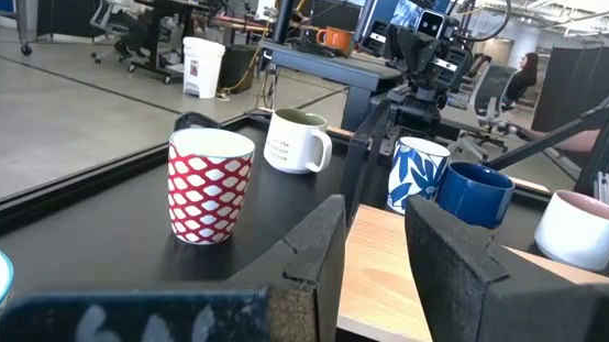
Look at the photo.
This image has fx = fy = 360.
Q1. If the white handle were slid straight toward the pink-patterned mug @ x=210, y=164, would it move right or left across the image?
A1. Left

Q2. Would moving the gripper leftward in the image take it from the patterned mug @ x=420, y=160 toward the pink-patterned mug @ x=210, y=164?
A2. Yes

Q3. Sorting items by how far they are from the camera, closest first, does the patterned mug @ x=420, y=160 come after the pink-patterned mug @ x=210, y=164?
A3. Yes

Q4. Of the two ends of the x-interval covering the patterned mug @ x=420, y=160 and the white handle, which, left or right, is set by the patterned mug @ x=420, y=160?
A4. Right

